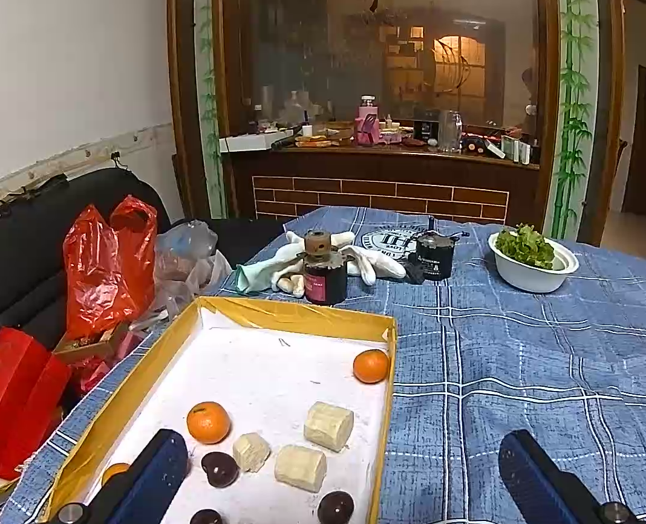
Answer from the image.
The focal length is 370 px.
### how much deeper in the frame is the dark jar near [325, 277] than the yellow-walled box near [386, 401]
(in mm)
163 millimeters

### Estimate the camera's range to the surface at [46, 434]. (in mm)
586 millimeters

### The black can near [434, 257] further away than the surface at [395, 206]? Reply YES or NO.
NO

